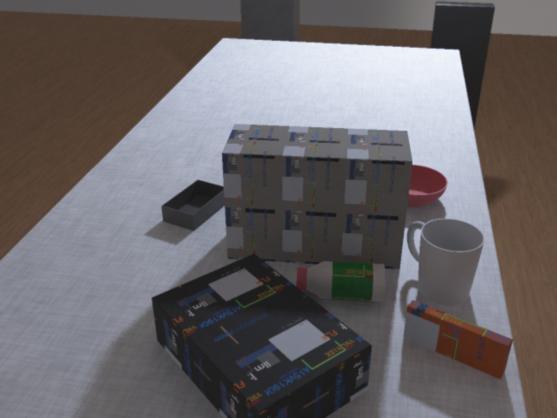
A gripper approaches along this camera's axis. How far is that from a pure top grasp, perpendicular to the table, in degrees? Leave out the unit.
59
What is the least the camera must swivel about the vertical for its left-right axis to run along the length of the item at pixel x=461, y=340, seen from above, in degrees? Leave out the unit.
35
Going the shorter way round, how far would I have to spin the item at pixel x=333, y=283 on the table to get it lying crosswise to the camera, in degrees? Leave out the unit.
5
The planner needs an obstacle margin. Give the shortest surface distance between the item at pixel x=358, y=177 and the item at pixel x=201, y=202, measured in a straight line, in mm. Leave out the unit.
50
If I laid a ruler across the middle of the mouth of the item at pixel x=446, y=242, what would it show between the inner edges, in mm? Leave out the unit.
76
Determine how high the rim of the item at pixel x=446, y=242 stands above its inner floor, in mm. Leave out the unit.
84
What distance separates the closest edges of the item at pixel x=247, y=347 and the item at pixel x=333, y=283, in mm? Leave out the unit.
36
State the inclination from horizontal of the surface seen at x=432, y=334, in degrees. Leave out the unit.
90
